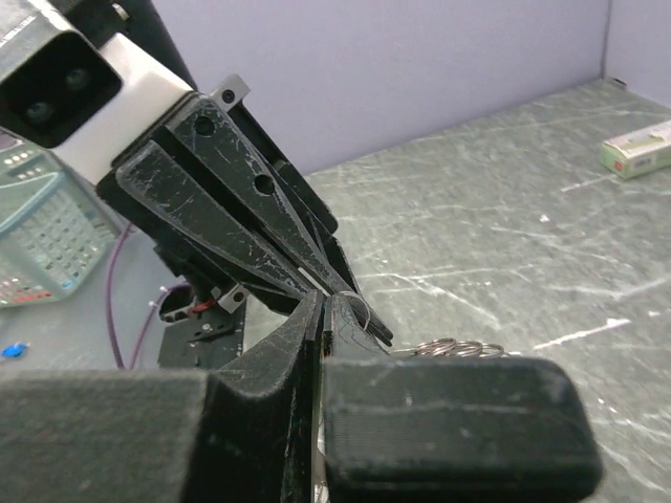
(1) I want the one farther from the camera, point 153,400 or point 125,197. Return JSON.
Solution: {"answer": "point 125,197"}
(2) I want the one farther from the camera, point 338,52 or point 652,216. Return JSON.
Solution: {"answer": "point 338,52"}
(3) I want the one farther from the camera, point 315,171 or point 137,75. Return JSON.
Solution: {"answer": "point 315,171"}
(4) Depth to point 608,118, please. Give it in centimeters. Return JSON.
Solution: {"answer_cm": 67.6}
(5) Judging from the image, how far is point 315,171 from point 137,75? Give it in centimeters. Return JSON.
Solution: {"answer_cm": 69.3}
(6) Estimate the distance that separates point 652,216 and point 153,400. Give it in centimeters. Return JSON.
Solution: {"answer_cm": 61.7}
